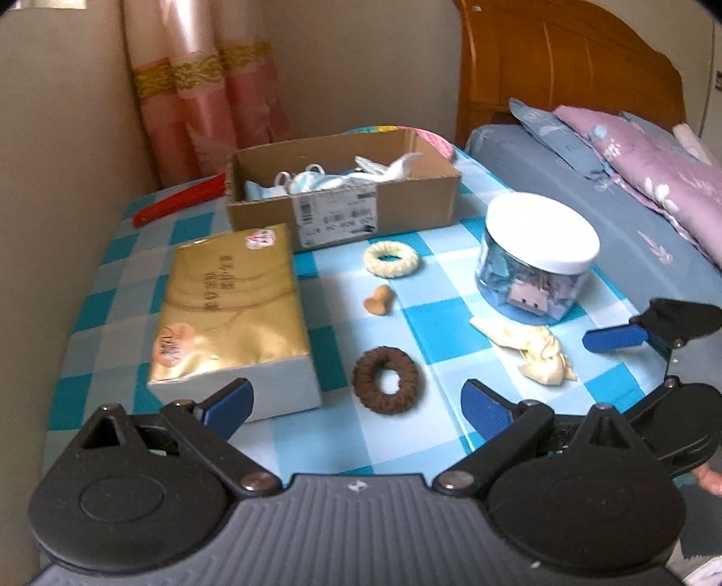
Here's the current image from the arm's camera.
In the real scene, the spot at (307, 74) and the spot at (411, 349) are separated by 108.6cm, point to point.
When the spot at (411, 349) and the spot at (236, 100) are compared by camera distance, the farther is the spot at (236, 100).
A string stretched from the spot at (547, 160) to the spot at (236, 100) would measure 83.0cm.
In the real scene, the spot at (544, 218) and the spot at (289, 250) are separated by 20.3cm, point to point.
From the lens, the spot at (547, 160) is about 80.1cm away.
